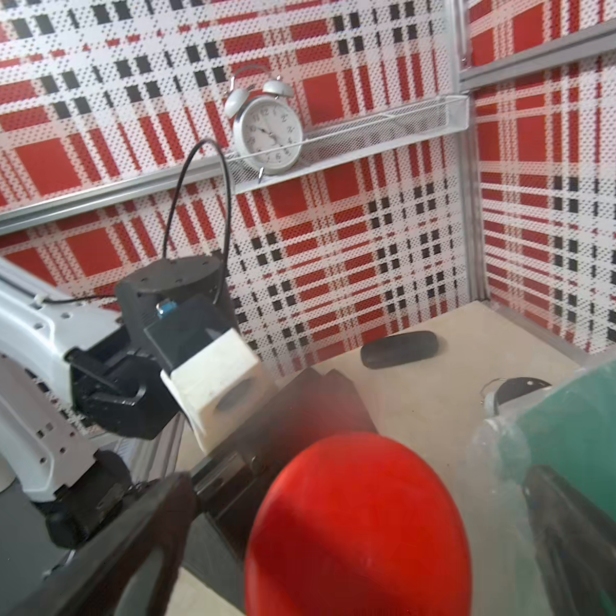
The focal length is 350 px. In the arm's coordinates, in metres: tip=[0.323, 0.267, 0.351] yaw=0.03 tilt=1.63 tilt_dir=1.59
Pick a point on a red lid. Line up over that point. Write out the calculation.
Red lid: pixel (355, 527)
Spot straight below the gripper: (357, 499)
Gap right in the image ≈ -0.001 m
Gap up in the image ≈ -0.007 m
Image right, in the arm's axes = (cos(yaw), sin(yaw)) = (cos(0.03), sin(0.03)) = (1.000, 0.030)
Image up, in the arm's axes = (-sin(yaw), cos(yaw)) = (-0.030, 1.000)
Move = gap right × image right + gap up × image up = -0.001 × (1.000, 0.030) + (-0.007) × (-0.030, 1.000) = (-0.001, -0.007) m
New position = tip + move = (0.323, 0.267) + (-0.001, -0.007) = (0.322, 0.260) m
Length of the move = √((-0.001)² + (-0.007)²) = 0.007 m
Lined up before moving (within 0.02 m)? 0.007 < 0.02, so yes
